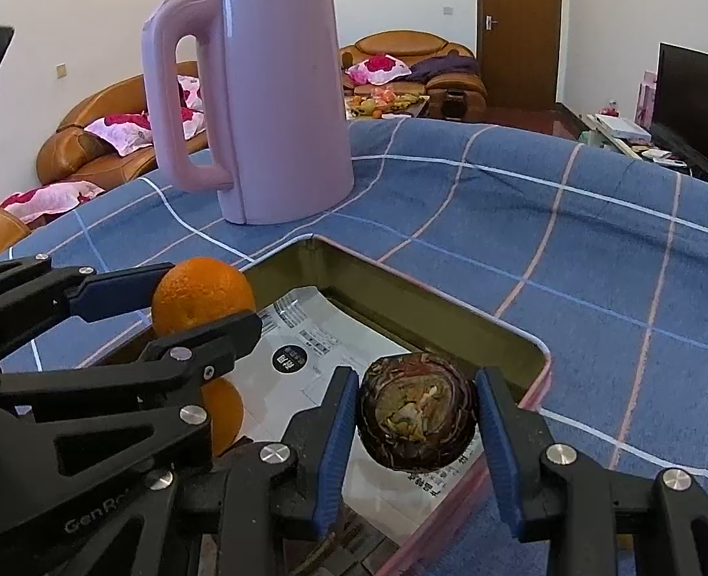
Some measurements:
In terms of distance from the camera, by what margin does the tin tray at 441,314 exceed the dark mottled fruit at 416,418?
2.9 in more distance.
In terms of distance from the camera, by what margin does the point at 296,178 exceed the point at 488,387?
8.9 in more distance.
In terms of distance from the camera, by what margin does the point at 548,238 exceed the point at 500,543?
5.4 in more distance.
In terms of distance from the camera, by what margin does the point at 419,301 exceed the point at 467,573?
2.7 in more distance.
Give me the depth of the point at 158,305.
It's 5.9 in away.
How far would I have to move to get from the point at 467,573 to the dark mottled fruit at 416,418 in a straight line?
Around 2.9 in.
